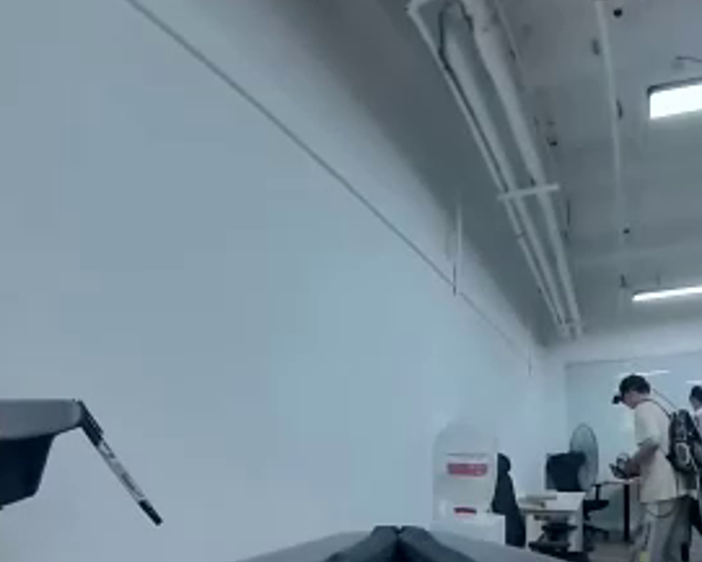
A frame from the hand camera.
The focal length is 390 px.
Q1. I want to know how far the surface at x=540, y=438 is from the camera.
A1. 4.06 metres.

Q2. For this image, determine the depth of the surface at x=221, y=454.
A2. 0.86 metres.

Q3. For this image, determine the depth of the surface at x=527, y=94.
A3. 2.36 metres.

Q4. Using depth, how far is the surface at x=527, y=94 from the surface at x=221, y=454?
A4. 2.67 metres.

